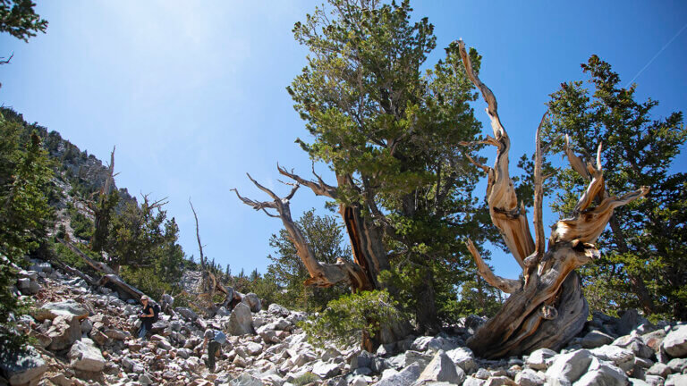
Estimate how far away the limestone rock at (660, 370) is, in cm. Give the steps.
Opposite edges: (648, 368), (672, 373)
Actual size ≈ 29.0 cm
Apparent size = √((672 - 648)² + (373 - 368)²) = 25 px
Focal length ≈ 380 px
Distance = focal length × actual size / apparent size = 380 × 29.0 / 25 = 440.8 cm
